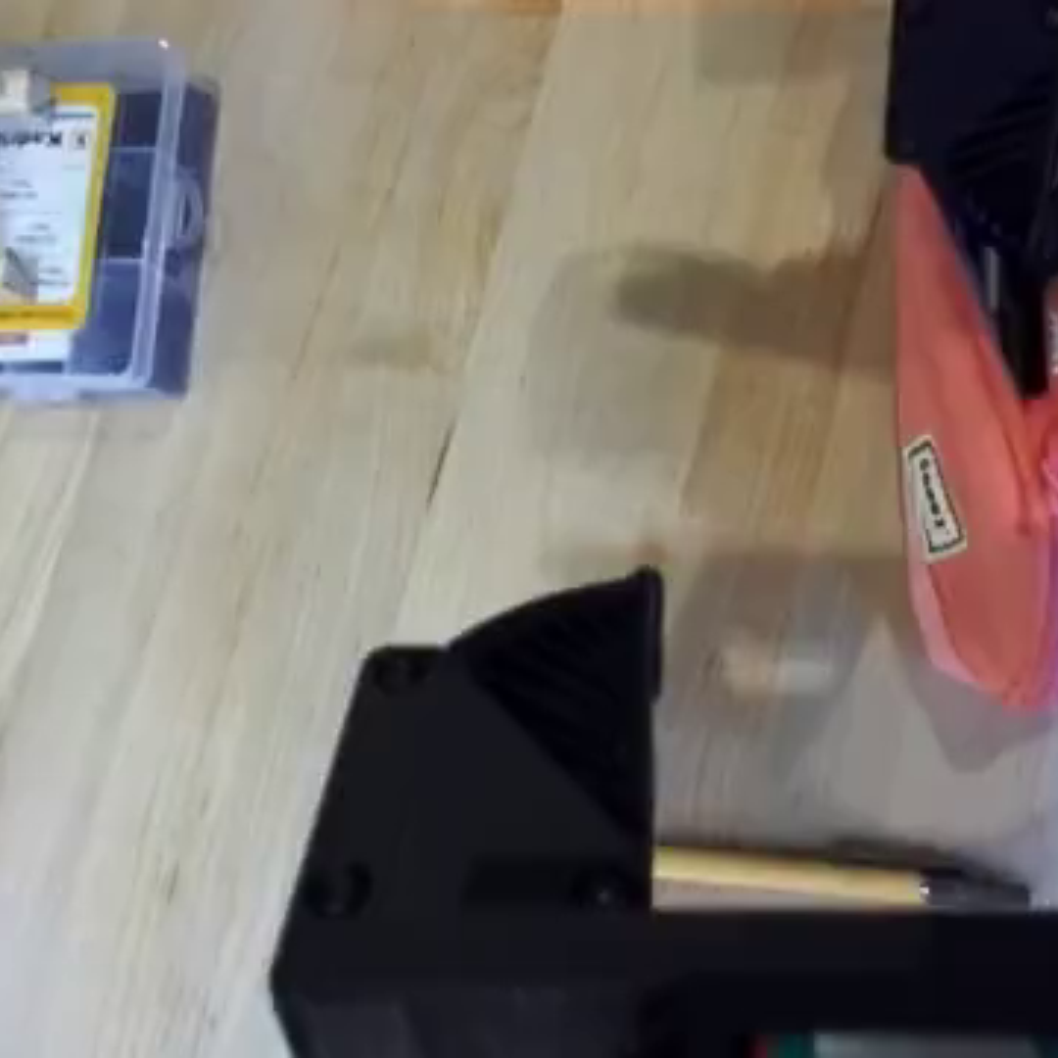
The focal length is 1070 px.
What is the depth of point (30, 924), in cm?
38.7
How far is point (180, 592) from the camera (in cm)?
39.9
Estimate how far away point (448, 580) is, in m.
0.386
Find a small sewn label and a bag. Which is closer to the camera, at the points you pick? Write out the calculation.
Small sewn label: pixel (938, 515), depth: about 31.1 cm
Bag: pixel (1047, 483), depth: about 27.0 cm
Compare the depths: 27.0 < 31.1
Closer: bag
